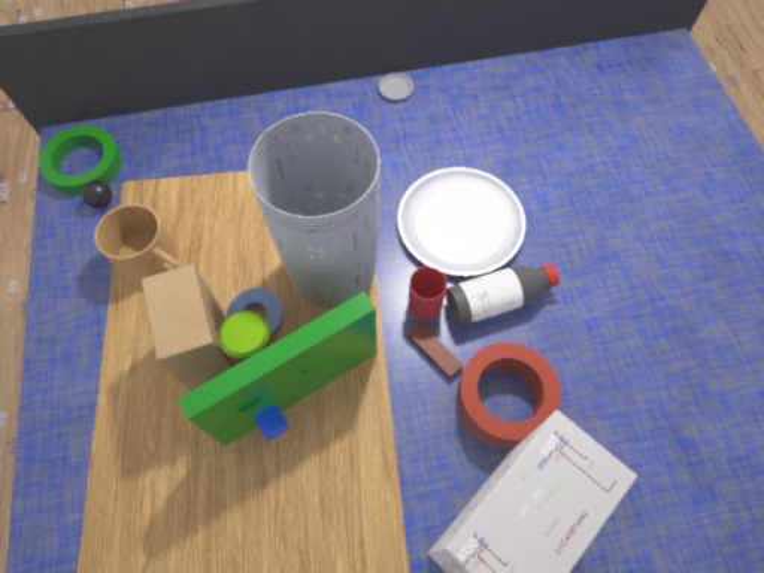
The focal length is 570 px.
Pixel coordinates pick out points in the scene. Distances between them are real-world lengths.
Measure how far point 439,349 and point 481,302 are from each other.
approx. 7.9 cm

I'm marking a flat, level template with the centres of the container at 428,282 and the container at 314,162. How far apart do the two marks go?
approx. 13.3 cm

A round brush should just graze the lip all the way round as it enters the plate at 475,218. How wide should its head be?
approx. 16.9 cm

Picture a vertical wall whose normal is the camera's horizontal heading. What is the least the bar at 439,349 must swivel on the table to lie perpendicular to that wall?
approx. 41 degrees

